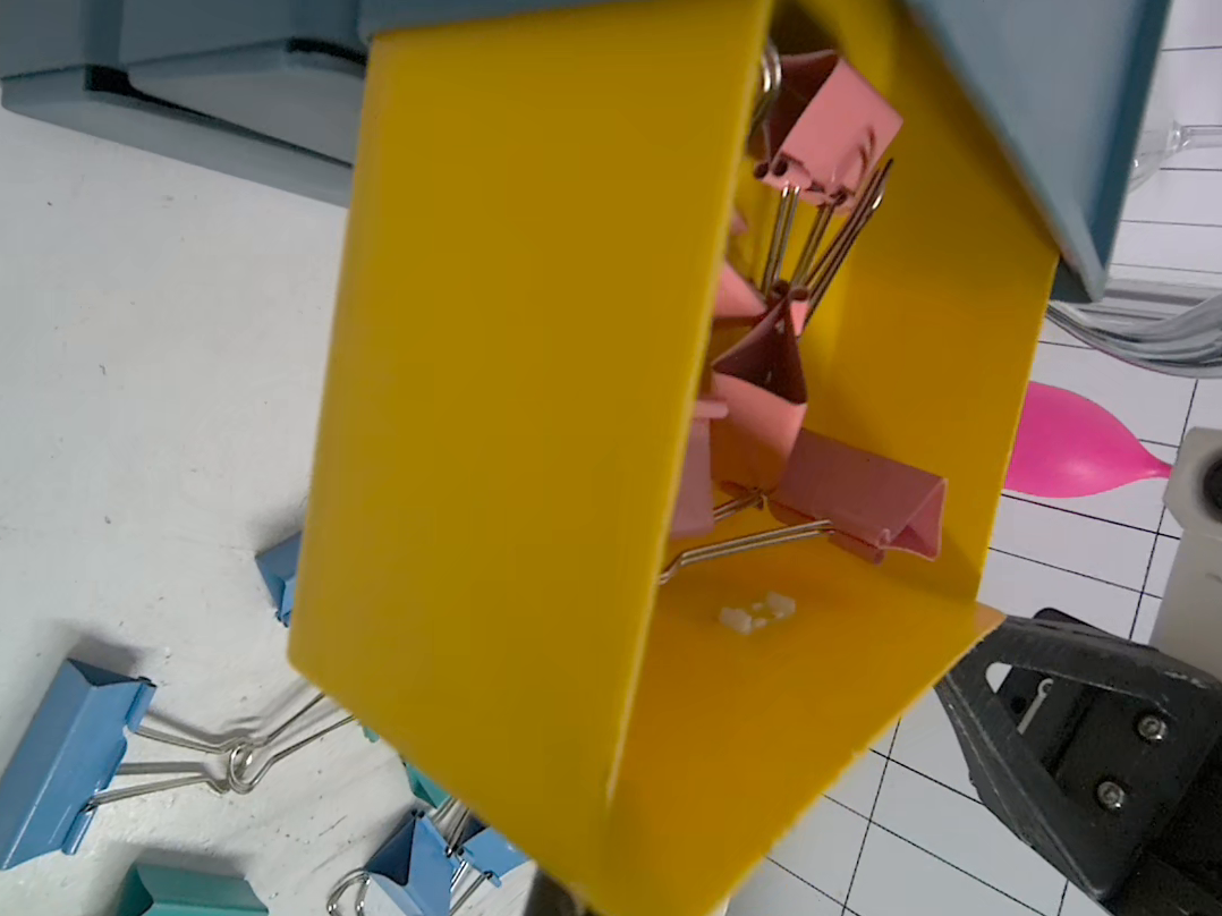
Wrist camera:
1. If the pink clip seen at 841,485 and the blue clip seen at 93,706 are sorted by x with reverse=False, which ends up last, the pink clip seen at 841,485 or the blue clip seen at 93,706?
A. the blue clip
B. the pink clip
B
2. Which half of a mirrored copy of this photo contains the pink clip seen at 841,485, left or right?
A. right
B. left
B
3. If the screen darkens row by row starting at the top, which of the pink clip seen at 841,485 or the blue clip seen at 93,706 goes dark first?
A. the pink clip
B. the blue clip
A
